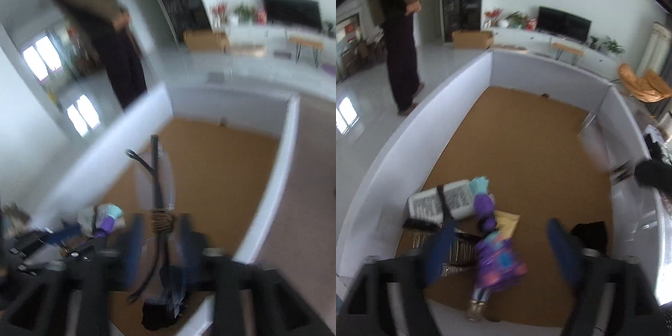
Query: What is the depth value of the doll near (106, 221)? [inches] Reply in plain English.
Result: That's 9.7 inches.
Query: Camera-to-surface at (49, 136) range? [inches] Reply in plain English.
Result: 81.9 inches, roughly.
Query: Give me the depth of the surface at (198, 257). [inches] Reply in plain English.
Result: 3.1 inches or so.
